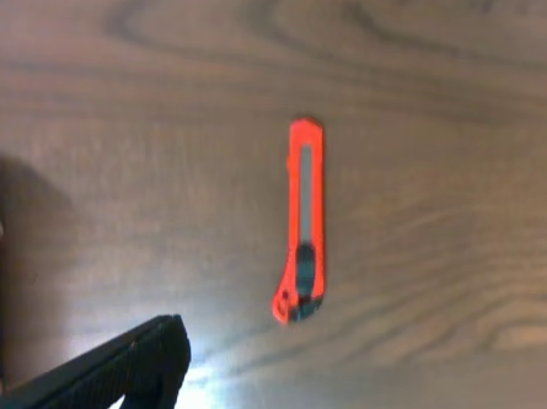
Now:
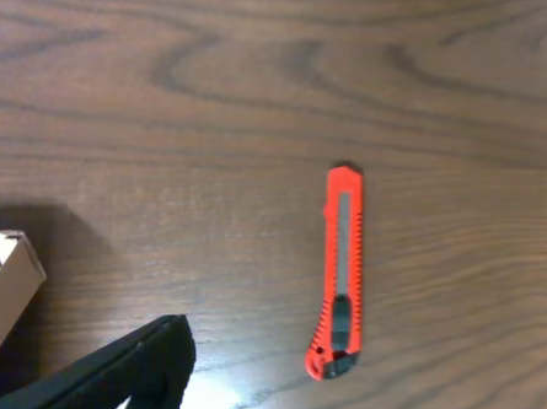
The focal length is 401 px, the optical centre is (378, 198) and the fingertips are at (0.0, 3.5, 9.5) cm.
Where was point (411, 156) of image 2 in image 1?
[369, 110]
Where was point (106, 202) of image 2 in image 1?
[63, 155]
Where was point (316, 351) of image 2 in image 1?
[282, 297]
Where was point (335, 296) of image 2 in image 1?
[299, 244]
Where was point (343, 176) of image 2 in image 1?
[305, 129]
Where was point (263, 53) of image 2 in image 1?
[222, 6]
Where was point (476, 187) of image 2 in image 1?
[432, 140]
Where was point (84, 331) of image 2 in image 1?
[48, 283]
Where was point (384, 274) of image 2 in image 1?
[345, 223]
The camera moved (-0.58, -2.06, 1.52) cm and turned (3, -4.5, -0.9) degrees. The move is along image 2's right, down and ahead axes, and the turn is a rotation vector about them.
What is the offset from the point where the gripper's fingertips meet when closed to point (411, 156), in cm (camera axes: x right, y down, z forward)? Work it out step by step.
Same point in image 1: (369, 110)
Lens distortion: small
Without the rotation = (369, 110) rotated by (-3, 4.5, 0.9) degrees = (402, 132)
Disparity in y = 132 - 156 = -24 px
Pixels from centre = 132 - 198 = -66 px
Depth = (focal length * move down - pixels from centre * move ahead) / disparity = (401 * (-2.06) - (-66) * 1.52) / (-24) = (-826.06 - (-100.32)) / (-24) = -725.74 / (-24) = 30.2 cm
Right of the camera = (x - centre x) * depth / focal length = (411 - 378) * 30.2 / 401 = 2.5 cm
Down from the camera = (y - centre y) * depth / focal length = (156 - 198) * 30.2 / 401 = -3.2 cm
From the fingertips = (right, down, depth) - fingertips = (2.5, -3.2, 30.2) - (0.0, 3.5, 9.5) = (2.5, -6.7, 20.7) cm
Between the fingers? no
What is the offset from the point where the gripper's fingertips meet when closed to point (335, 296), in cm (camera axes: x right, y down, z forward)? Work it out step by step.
Same point in image 1: (299, 244)
Lens distortion: small
Without the rotation = (299, 244) rotated by (-3, 4.5, 0.9) degrees = (330, 264)
Disparity in y = 264 - 296 = -32 px
Pixels from centre = 264 - 198 = 66 px
Depth = (focal length * move down - pixels from centre * move ahead) / disparity = (401 * (-2.06) - 66 * 1.52) / (-32) = (-826.06 - 100.32) / (-32) = -926.38 / (-32) = 28.9 cm
Right of the camera = (x - centre x) * depth / focal length = (335 - 378) * 28.9 / 401 = -3.1 cm
Down from the camera = (y - centre y) * depth / focal length = (296 - 198) * 28.9 / 401 = 7.1 cm
From the fingertips = (right, down, depth) - fingertips = (-3.1, 7.1, 28.9) - (0.0, 3.5, 9.5) = (-3.1, 3.6, 19.4) cm
Between the fingers? no
